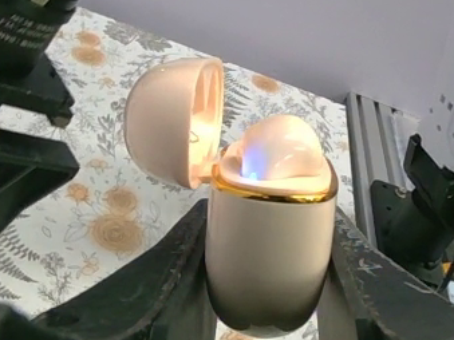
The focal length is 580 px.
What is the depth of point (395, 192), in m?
0.685
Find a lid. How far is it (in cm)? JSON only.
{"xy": [178, 115], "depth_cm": 9.1}
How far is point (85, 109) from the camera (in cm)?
60.9
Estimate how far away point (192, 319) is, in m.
0.089
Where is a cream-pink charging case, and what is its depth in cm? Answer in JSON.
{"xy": [269, 229], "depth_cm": 9.1}
